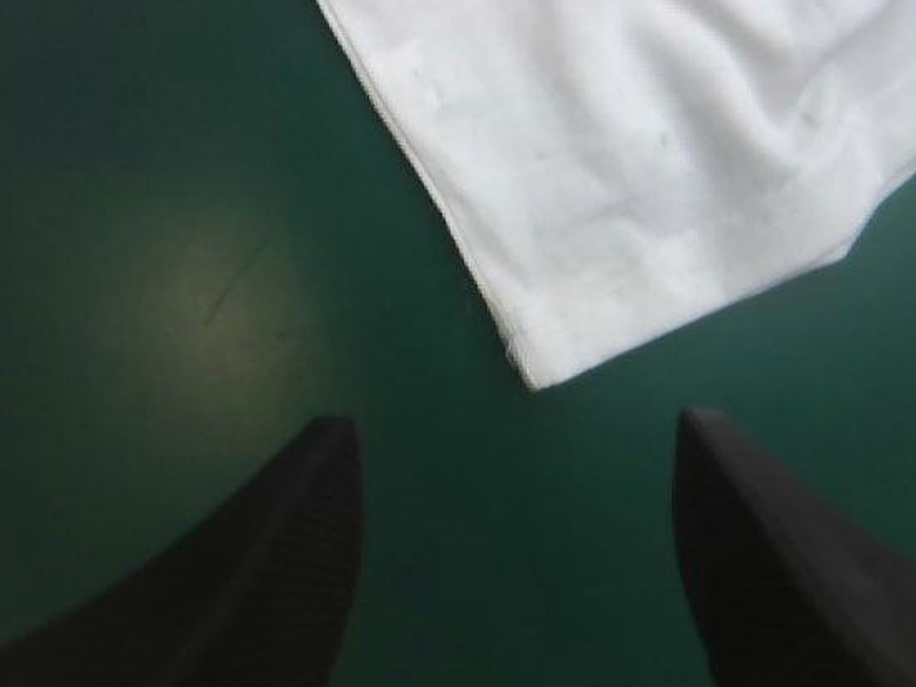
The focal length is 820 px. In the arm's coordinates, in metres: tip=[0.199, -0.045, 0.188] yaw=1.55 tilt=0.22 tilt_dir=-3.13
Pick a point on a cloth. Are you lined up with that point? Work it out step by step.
Cloth: pixel (657, 103)
Spot straight below the gripper: (518, 315)
Offset right in the image ~ 0.038 m
Offset up in the image ~ 0.056 m
Image right, in the arm's axes = (cos(yaw), sin(yaw)) = (cos(1.55), sin(1.55)) = (0.021, 1.000)
Image up, in the arm's axes = (-sin(yaw), cos(yaw)) = (-1.000, 0.021)
Move = offset right * image right + offset up * image up = 0.038 * (0.021, 1.000) + 0.056 * (-1.000, 0.021) = (-0.055, 0.039) m
Target = tip + move = (0.199, -0.045) + (-0.055, 0.039) = (0.144, -0.006) m
Length of the move = sqrt((-0.055)**2 + 0.039**2) = 0.067 m
Lined up (within 0.02 m)? 0.067 >= 0.02, so no
